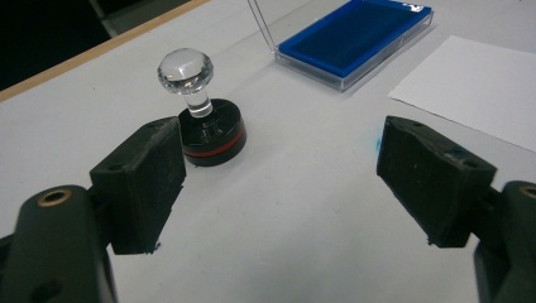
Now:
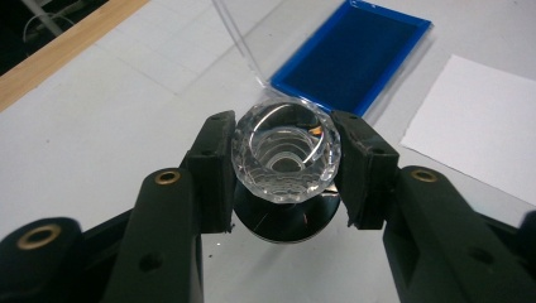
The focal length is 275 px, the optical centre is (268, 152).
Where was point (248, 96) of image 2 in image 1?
[260, 63]
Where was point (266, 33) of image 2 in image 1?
[286, 24]
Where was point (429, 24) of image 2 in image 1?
[429, 11]
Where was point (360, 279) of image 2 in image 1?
[328, 192]
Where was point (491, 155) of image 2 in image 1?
[477, 107]
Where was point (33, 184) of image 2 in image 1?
[74, 114]
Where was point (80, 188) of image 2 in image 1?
[108, 118]
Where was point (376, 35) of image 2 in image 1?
[378, 18]
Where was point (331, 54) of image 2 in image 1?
[336, 31]
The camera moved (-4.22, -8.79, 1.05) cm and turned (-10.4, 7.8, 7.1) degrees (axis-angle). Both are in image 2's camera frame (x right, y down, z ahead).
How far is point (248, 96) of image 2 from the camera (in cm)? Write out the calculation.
Match in image 1: (260, 63)
Lens distortion: small
With the camera's turn undone = (260, 63) rotated by (10.4, -7.8, -7.1) degrees = (205, 6)
Parallax in y = 6 - 96 = -90 px
Pixels from centre = 6 - 152 = -146 px
Depth = (focal length · move down - pixels from centre · move ahead) / parallax = (275 · (-8.79) - (-146) · 1.05) / (-90) = (-2417.25 - (-153.3)) / (-90) = -2263.95 / (-90) = 25.2 cm
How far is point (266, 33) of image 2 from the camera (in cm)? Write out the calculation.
Match in image 1: (286, 24)
Lens distortion: small
With the camera's turn undone = (286, 24) rotated by (10.4, -7.8, -7.1) degrees = (227, -43)
Parallax in y = -43 - 33 = -76 px
Pixels from centre = -43 - 152 = -195 px
Depth = (focal length · move down - pixels from centre · move ahead) / parallax = (275 · (-8.79) - (-195) · 1.05) / (-76) = (-2417.25 - (-204.75)) / (-76) = -2212.5 / (-76) = 29.1 cm
